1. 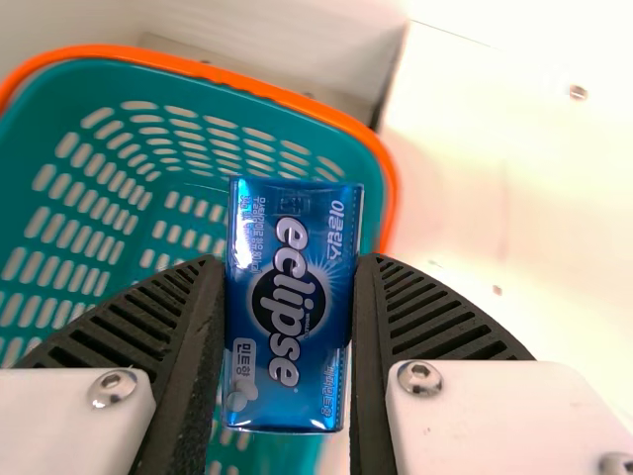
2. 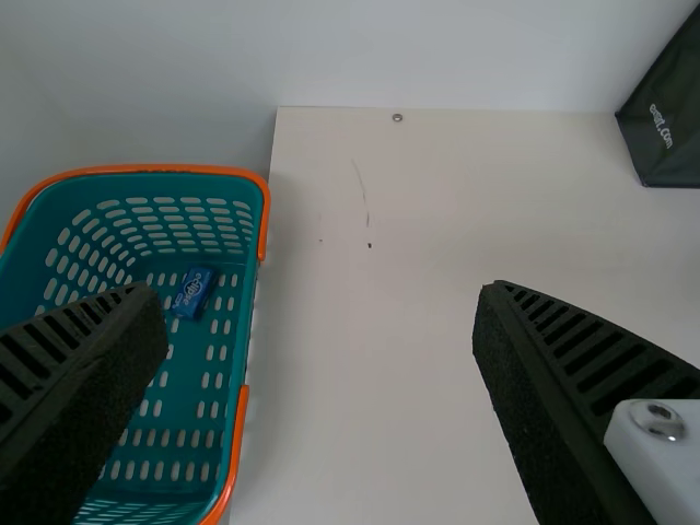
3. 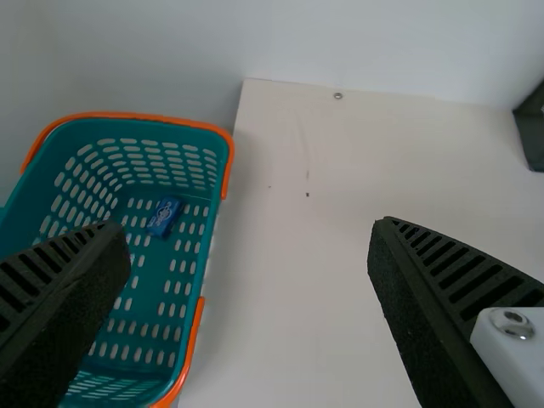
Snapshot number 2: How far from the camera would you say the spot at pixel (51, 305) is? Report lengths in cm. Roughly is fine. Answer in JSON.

{"result_cm": 48}

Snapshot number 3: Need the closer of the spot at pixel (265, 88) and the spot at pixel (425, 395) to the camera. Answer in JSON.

{"result": "spot at pixel (425, 395)"}

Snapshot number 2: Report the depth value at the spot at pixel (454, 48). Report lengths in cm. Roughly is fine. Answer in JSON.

{"result_cm": 53}

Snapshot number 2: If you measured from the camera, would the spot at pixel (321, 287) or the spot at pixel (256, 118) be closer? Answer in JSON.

{"result": "spot at pixel (321, 287)"}

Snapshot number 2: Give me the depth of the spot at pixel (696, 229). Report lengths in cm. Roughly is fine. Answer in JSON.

{"result_cm": 52}

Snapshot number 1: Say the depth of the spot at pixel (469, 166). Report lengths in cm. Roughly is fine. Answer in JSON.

{"result_cm": 34}

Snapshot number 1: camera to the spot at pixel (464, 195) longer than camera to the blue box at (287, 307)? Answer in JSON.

{"result": true}

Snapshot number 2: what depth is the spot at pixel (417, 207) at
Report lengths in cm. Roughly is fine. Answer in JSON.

{"result_cm": 53}

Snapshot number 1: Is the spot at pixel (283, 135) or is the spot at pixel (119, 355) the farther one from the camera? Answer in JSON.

{"result": "spot at pixel (283, 135)"}

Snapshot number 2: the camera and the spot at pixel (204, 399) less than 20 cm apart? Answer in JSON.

{"result": false}

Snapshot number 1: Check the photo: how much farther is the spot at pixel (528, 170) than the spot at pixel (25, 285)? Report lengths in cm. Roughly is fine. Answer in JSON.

{"result_cm": 5}

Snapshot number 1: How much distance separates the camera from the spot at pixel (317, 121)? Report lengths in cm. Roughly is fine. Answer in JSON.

{"result_cm": 29}

